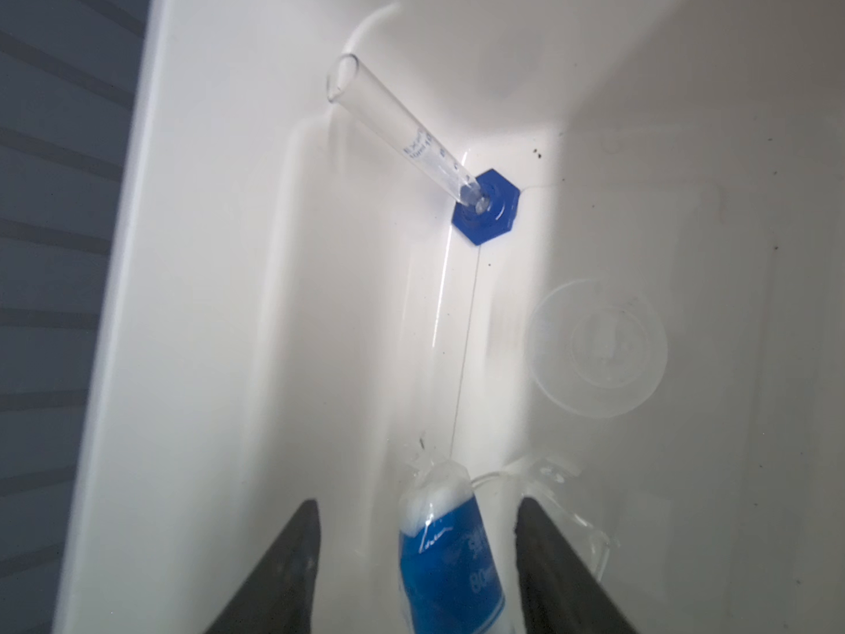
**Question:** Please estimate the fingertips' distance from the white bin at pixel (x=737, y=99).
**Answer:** 0.212 meters from the fingertips.

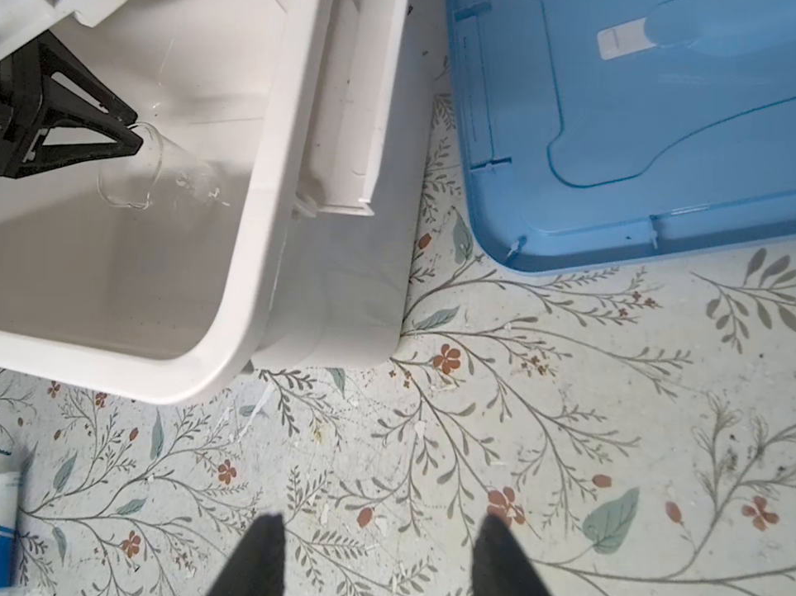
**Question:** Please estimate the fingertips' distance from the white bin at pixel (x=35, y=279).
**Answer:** 0.405 meters from the fingertips.

